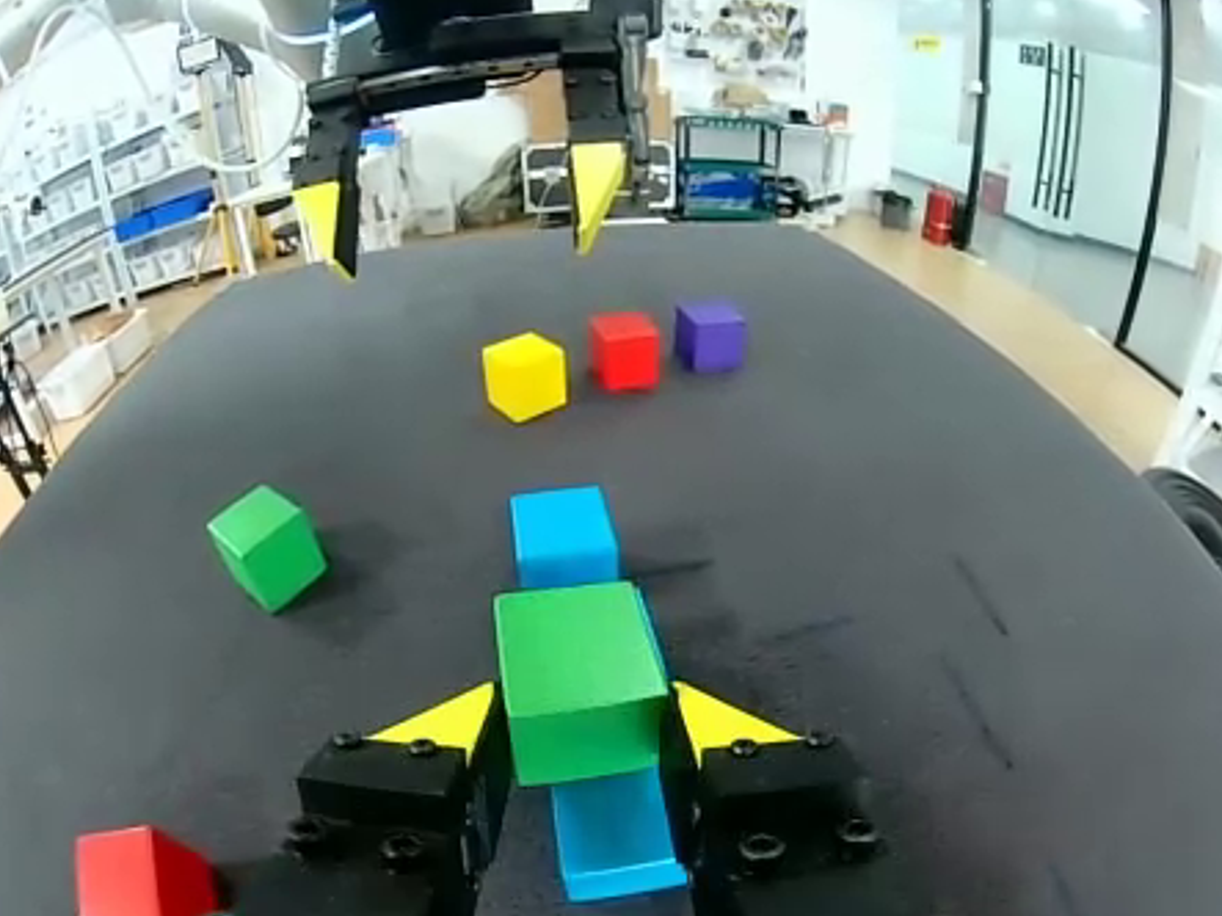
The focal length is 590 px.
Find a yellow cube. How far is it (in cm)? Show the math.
Position in the image: (525, 376)
Edges: (484, 377), (566, 377)
Size in the image = 566 - 484 = 82 px
Actual size: about 4.1 cm
Distance from the camera = focal length * actual size / size in the image = 590 * 4.1 / 82 = 29.5 cm
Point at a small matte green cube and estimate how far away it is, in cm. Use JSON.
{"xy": [580, 674], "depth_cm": 10.0}
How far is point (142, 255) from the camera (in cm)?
325.9
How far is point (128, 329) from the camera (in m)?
2.306
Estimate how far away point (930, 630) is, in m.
0.172
